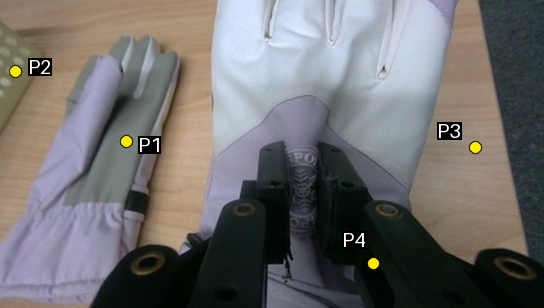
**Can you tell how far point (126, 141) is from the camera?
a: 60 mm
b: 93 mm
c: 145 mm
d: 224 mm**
d

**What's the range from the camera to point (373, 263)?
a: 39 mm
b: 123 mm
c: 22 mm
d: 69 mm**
d

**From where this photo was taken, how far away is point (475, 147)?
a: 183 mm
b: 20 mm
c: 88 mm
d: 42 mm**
a

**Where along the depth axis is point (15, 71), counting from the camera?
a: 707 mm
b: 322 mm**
b

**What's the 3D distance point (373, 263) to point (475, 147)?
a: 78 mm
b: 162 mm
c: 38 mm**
b

